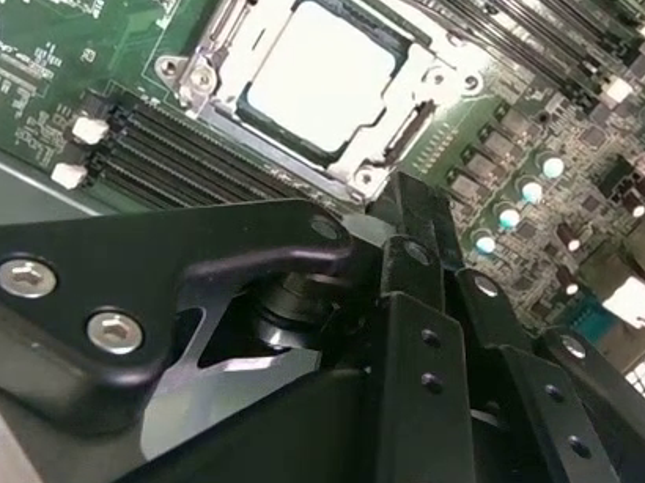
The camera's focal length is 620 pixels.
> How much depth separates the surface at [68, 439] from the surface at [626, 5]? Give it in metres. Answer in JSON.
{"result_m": 0.135}
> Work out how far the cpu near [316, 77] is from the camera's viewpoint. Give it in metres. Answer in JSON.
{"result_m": 0.222}
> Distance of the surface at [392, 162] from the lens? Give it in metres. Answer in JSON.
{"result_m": 0.239}
